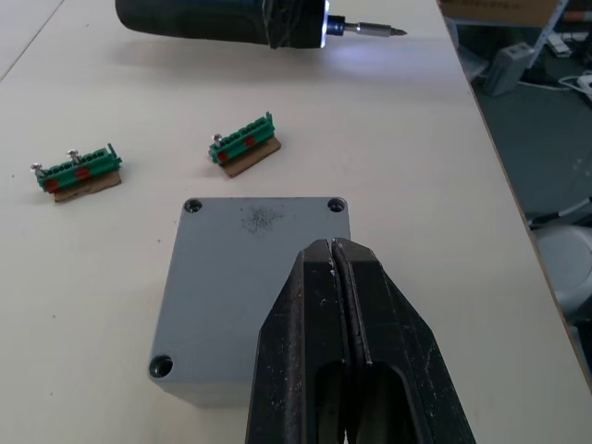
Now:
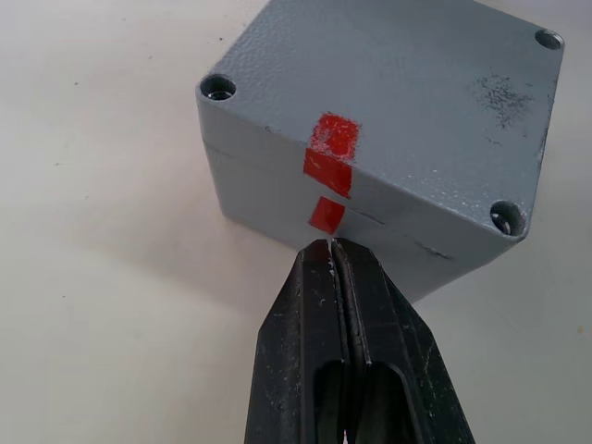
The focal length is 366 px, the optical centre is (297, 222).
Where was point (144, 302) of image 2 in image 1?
out of view
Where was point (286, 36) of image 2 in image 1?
[190, 296]
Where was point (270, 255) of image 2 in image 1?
[228, 420]
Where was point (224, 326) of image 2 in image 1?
out of view
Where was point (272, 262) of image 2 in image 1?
[230, 425]
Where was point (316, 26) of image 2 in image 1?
[209, 279]
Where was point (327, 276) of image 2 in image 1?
on the gripper
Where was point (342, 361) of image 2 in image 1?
on the gripper
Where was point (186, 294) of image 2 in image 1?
out of view
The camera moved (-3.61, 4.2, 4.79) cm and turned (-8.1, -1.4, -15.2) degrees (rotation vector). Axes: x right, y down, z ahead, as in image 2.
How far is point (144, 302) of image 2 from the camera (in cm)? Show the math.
In image 1: out of view, so can't triangulate
Estimated depth ≈ 11.1 cm
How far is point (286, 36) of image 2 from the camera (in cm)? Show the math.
In image 1: (190, 296)
Lens distortion: small
With the camera's turn undone = (190, 296) rotated by (8.1, 1.4, 15.2) degrees = (192, 215)
Disparity in y = 215 - 36 = 179 px
Pixels from centre = 215 - 222 = -7 px
Depth = (focal length × move down - pixels from centre × move ahead) / disparity = (366 × 4.2 - (-7) × 4.79) / 179 = (1537.2 - (-33.53)) / 179 = 1570.73 / 179 = 8.8 cm
